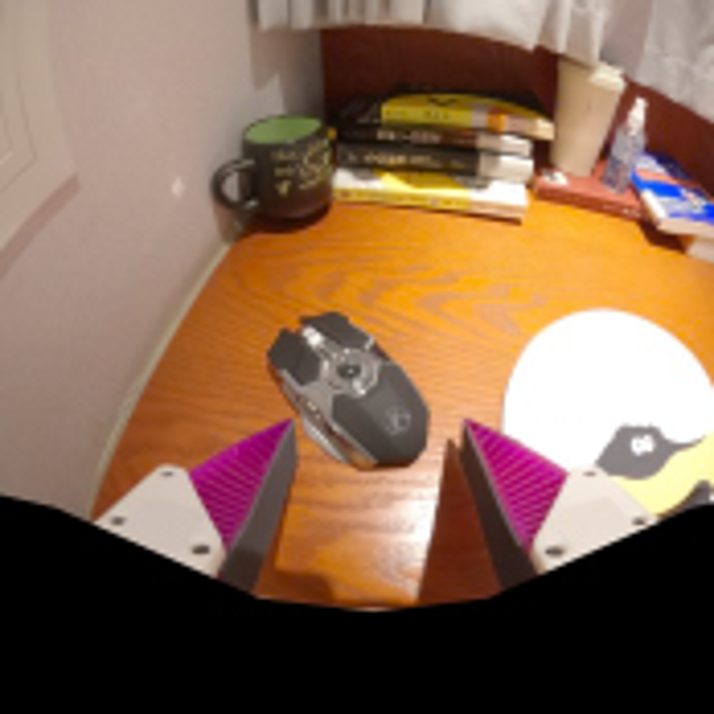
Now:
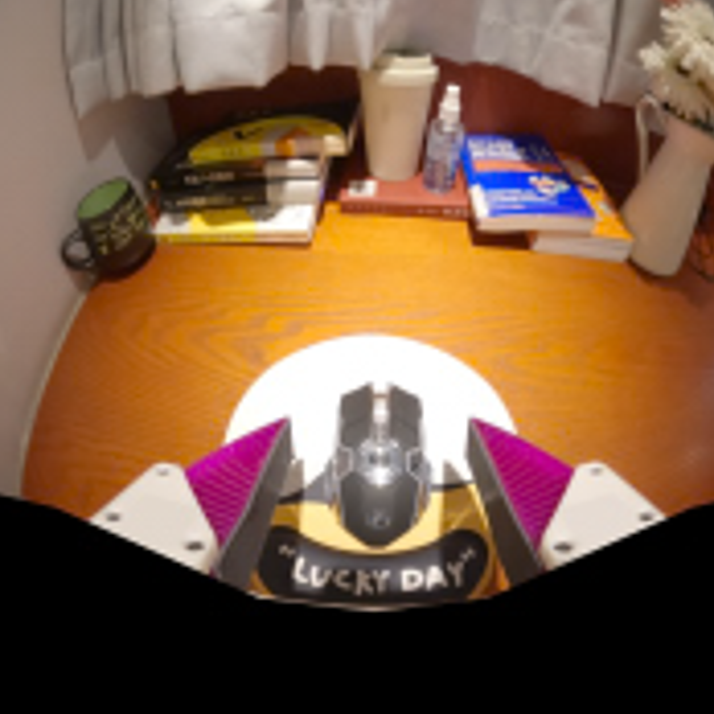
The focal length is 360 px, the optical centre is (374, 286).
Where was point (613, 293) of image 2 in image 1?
out of view
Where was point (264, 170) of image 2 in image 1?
[477, 139]
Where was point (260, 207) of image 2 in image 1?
[468, 177]
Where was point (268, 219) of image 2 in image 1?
[481, 190]
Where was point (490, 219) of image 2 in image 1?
[669, 220]
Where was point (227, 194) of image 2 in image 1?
[433, 157]
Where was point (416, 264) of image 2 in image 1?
[617, 253]
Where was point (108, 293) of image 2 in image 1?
[269, 245]
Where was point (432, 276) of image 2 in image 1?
[632, 265]
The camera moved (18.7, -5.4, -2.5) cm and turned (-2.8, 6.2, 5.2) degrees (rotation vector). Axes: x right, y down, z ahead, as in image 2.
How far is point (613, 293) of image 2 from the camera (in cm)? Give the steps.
Same point in image 1: out of view, so can't triangulate
Estimated depth: about 36.2 cm
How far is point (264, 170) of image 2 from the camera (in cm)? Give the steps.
Same point in image 1: (477, 139)
Lens distortion: too large to triangulate
Estimated depth: about 39.2 cm
